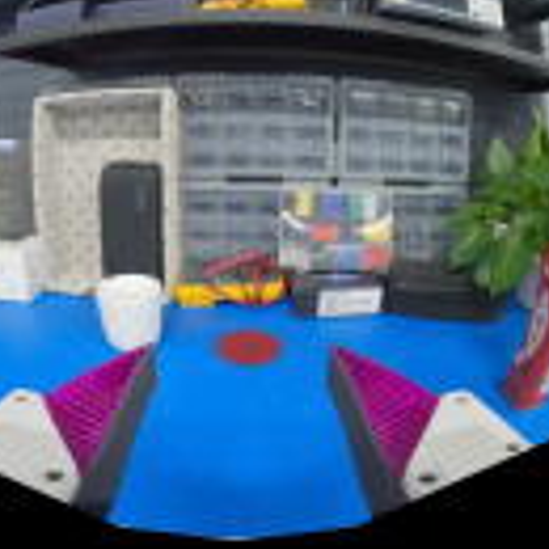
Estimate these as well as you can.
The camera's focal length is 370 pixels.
In this image, is the white cup at (133,310) over 70cm away from the camera? (yes/no)
No.
Distance of the surface at (221,513) from the lens?
Around 24.4cm.
How far is the blue table at (238,462) from where the picture was taken?
Around 30.3cm.
